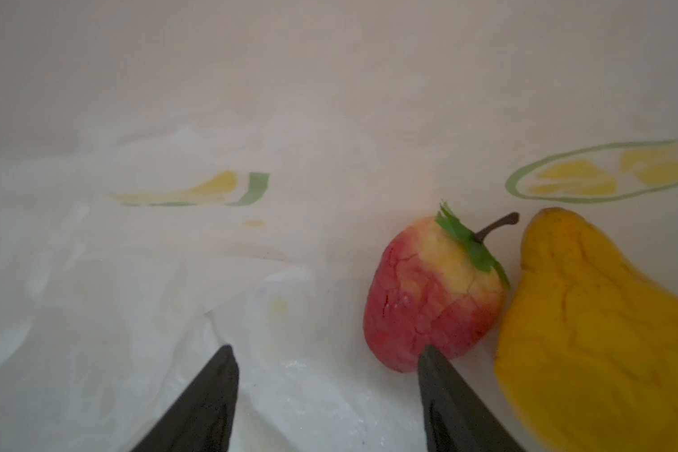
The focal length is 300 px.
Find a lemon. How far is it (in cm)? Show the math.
Location: (620, 170)
Opposite edges: (624, 142), (633, 195)
Span in the image = √((633 - 624)² + (195 - 142)²) = 54 px
Physical span ≈ 2.8 cm
Distance = focal length × physical span / span in the image = 300 × 2.8 / 54 = 15.6 cm
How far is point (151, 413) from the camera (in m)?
0.182
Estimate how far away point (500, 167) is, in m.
0.178
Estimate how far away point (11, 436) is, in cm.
20.5
